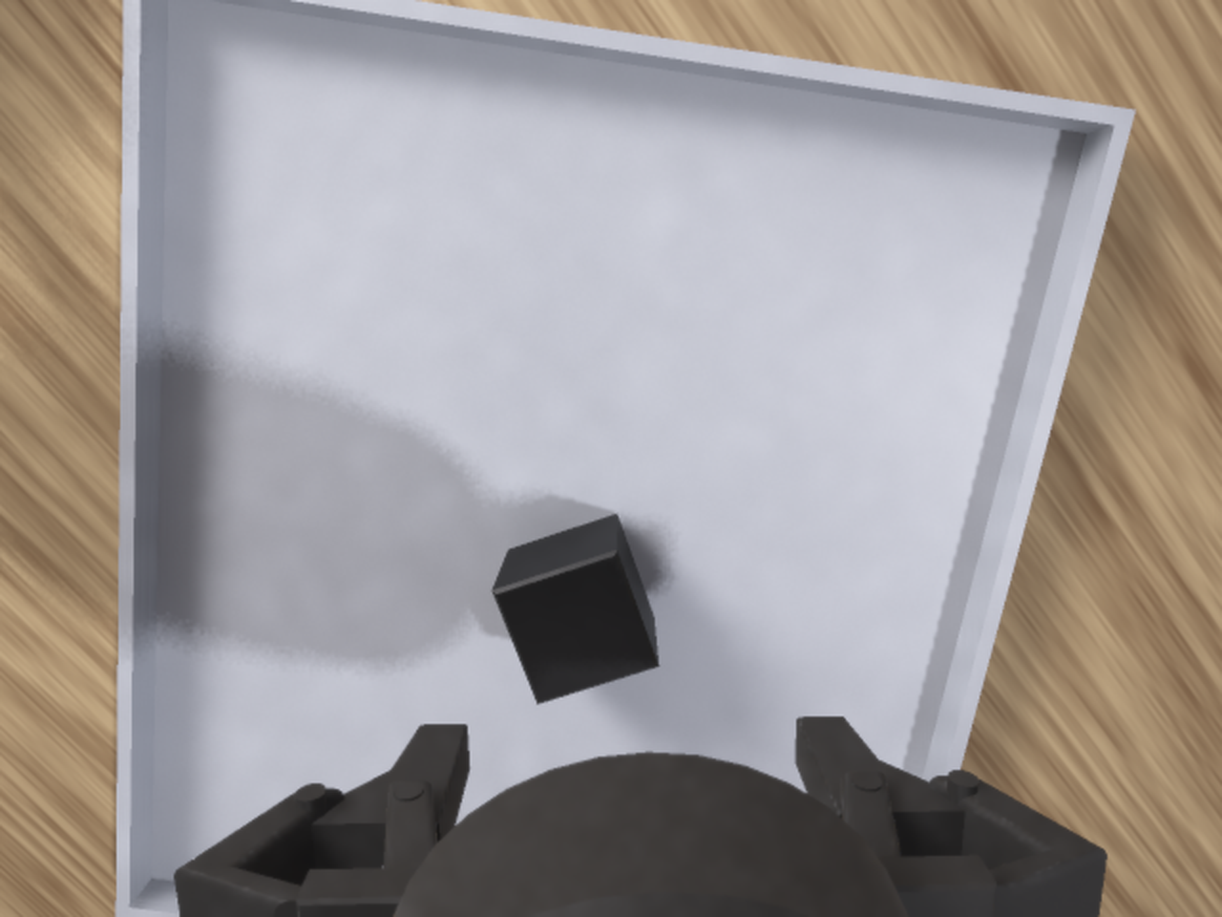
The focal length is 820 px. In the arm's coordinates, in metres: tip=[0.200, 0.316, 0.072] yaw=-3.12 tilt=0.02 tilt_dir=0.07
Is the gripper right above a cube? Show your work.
Cube: at (577, 610)
Going straight down, the gripper lands at: (630, 666)
Offset right in the image ≈ -0.012 m
Offset up in the image ≈ 0.013 m
Image right, in the arm's axes = (cos(yaw), sin(yaw)) = (cos(-3.12), sin(-3.12)) = (-1.000, -0.022)
Image up, in the arm's axes = (-sin(yaw), cos(yaw)) = (0.022, -1.000)
Move = offset right · image right + offset up · image up = -0.012 · (-1.000, -0.022) + 0.013 · (0.022, -1.000) = (0.012, -0.013) m
Goal = tip + move = (0.200, 0.316) + (0.012, -0.013) = (0.212, 0.303) m
Distance to move = √(0.012² + (-0.013)²) = 0.018 m
Lined up (within 0.02 m)? 0.018 < 0.02, so yes
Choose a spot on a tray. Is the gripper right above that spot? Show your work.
Tray: at (552, 358)
Going straight down, the gripper lands at: (630, 666)
Offset right in the image ≈ -0.018 m
Offset up in the image ≈ 0.065 m
Image right, in the arm's axes = (cos(yaw), sin(yaw)) = (cos(-3.12), sin(-3.12)) = (-1.000, -0.022)
Image up, in the arm's axes = (-sin(yaw), cos(yaw)) = (0.022, -1.000)
Move = offset right · image right + offset up · image up = -0.018 · (-1.000, -0.022) + 0.065 · (0.022, -1.000) = (0.019, -0.065) m
Goal = tip + move = (0.200, 0.316) + (0.019, -0.065) = (0.219, 0.251) m
Distance to move = √(0.019² + (-0.065)²) = 0.068 m
Lined up (within 0.02 m)? 0.068 ≥ 0.02, so no
